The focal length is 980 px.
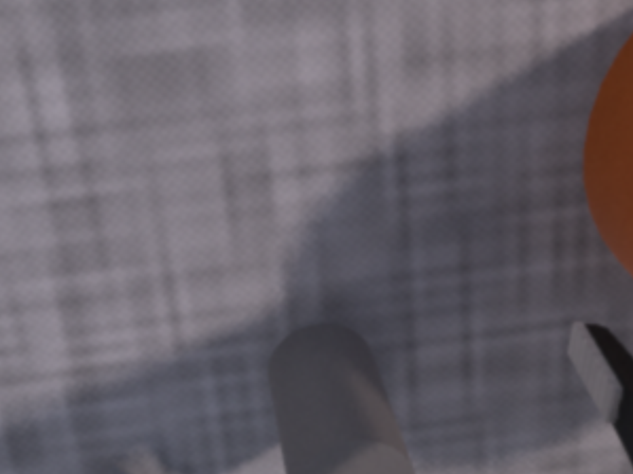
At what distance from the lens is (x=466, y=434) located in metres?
0.227

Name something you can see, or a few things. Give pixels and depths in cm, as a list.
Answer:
- cylinder (339, 434): 17.7 cm

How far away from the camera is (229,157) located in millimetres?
186

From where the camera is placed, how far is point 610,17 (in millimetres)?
185

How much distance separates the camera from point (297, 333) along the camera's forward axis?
206 mm

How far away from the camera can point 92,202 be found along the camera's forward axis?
18.6 centimetres

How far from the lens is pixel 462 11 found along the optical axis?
18.0 centimetres

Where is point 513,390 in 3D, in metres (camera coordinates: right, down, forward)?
(0.043, 0.033, 0.223)

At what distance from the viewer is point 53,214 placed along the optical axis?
18.6 centimetres

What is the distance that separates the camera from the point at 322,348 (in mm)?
199
